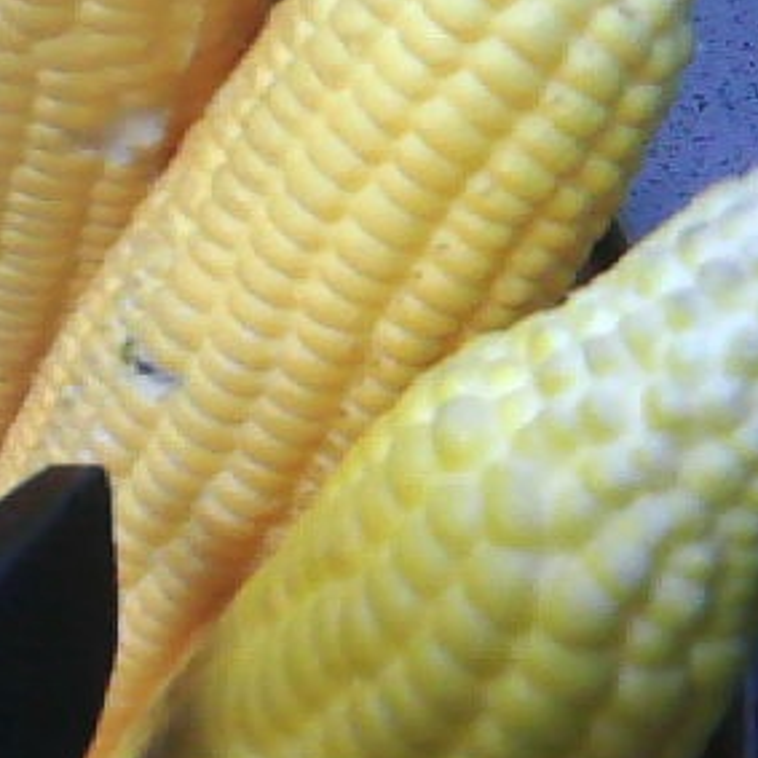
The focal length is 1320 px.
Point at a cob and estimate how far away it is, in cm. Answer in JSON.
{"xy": [440, 713], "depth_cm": 10.6}
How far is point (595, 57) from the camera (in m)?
0.12
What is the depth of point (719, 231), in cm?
10.7
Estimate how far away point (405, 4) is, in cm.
12.4
